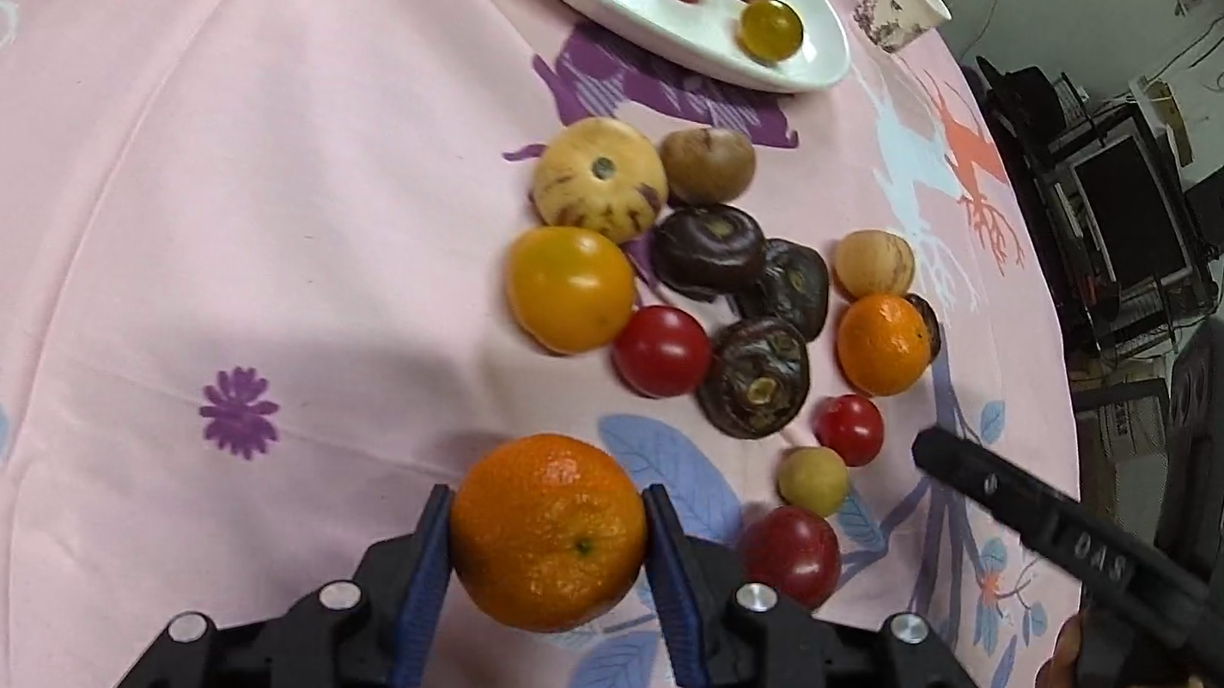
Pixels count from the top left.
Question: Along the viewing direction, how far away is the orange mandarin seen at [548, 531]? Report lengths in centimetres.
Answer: Roughly 9.8 centimetres.

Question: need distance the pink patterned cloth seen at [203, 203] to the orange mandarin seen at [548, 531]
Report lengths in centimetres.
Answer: Roughly 15.4 centimetres.

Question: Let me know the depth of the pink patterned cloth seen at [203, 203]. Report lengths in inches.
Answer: Roughly 5.8 inches.

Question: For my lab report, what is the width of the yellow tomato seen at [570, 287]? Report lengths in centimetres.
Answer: Roughly 4.1 centimetres.

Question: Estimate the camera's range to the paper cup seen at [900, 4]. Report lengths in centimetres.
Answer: Roughly 28.6 centimetres.

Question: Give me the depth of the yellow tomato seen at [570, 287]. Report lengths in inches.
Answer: Roughly 6.0 inches.

